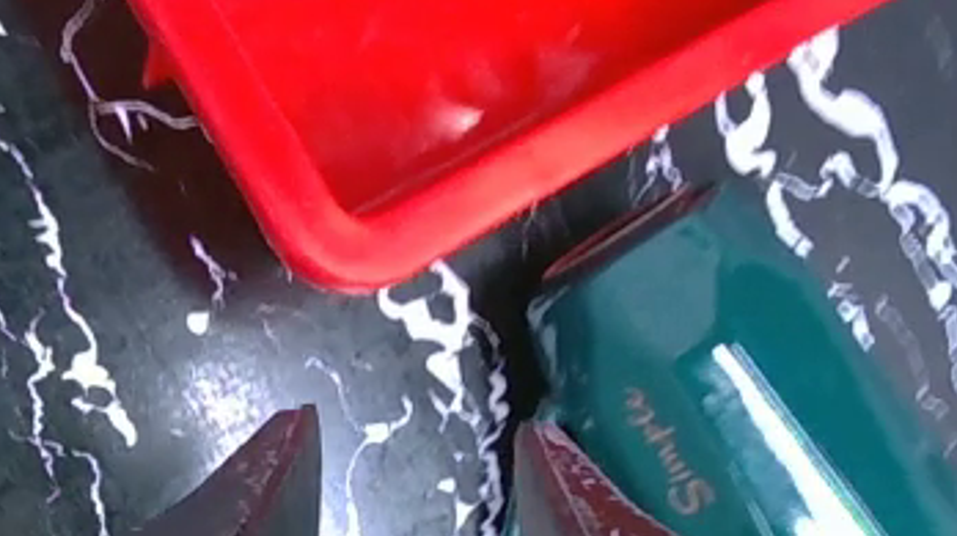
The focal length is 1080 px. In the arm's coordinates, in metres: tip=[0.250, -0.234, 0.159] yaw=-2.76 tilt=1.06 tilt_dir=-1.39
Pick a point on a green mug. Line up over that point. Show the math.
Green mug: at (752, 435)
Spot straight below the gripper: (235, 461)
Error right in the image ≈ 0.108 m
Error up in the image ≈ 0.007 m
Image right, in the arm's axes = (cos(yaw), sin(yaw)) = (cos(-2.76), sin(-2.76)) = (-0.928, -0.372)
Image up, in the arm's axes = (-sin(yaw), cos(yaw)) = (0.372, -0.928)
Move = error right × image right + error up × image up = 0.108 × (-0.928, -0.372) + 0.007 × (0.372, -0.928) = (-0.098, -0.047) m
New position = tip + move = (0.250, -0.234) + (-0.098, -0.047) = (0.152, -0.281) m
Distance to move = √((-0.098)² + (-0.047)²) = 0.109 m
Lined up already (within 0.02 m)? 0.109 ≥ 0.02, so no
